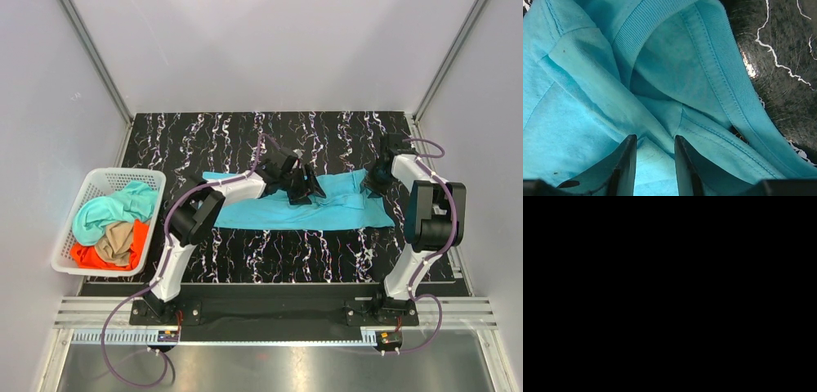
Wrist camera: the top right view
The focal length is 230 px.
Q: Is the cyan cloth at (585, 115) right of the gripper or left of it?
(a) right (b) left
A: (b) left
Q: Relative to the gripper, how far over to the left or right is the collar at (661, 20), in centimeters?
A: Right 0.4 cm.
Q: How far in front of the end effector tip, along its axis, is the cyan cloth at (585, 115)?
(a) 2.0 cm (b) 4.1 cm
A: (a) 2.0 cm
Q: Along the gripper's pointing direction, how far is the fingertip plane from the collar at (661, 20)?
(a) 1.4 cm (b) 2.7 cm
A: (b) 2.7 cm
